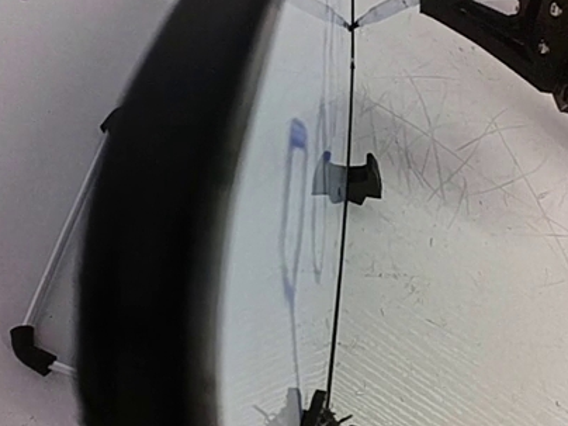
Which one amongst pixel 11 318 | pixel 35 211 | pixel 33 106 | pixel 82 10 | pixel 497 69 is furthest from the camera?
pixel 497 69

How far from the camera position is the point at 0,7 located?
0.285m

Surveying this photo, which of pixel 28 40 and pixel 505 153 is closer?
pixel 28 40

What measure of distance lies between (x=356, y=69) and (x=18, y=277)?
0.298m

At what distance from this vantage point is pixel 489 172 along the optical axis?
37.8cm

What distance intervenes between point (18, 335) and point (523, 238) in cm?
35.2

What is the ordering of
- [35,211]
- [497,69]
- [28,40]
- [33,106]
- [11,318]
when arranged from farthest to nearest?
1. [497,69]
2. [28,40]
3. [33,106]
4. [35,211]
5. [11,318]

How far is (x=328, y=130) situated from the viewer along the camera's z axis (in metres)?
0.308

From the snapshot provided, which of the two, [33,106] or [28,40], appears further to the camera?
[28,40]

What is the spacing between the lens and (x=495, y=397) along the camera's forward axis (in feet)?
0.872

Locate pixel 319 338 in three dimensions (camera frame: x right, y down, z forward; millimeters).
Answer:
(19, 66, 245)

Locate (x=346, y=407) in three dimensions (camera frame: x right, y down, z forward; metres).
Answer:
(0.032, 0.101, 0.233)

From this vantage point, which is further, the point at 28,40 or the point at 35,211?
the point at 28,40

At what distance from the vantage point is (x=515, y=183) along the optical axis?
1.260ft

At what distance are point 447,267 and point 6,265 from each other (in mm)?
264

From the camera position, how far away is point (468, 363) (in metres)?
0.272

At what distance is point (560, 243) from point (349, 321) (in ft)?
0.756

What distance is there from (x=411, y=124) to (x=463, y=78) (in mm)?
124

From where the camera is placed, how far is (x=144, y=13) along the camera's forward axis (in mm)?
331

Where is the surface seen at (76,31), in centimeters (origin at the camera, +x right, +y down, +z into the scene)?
(-14.6, -12.5, 29.7)

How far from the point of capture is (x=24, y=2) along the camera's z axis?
0.968ft

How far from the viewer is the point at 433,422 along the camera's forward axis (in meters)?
0.244

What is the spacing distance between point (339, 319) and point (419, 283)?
0.065 m
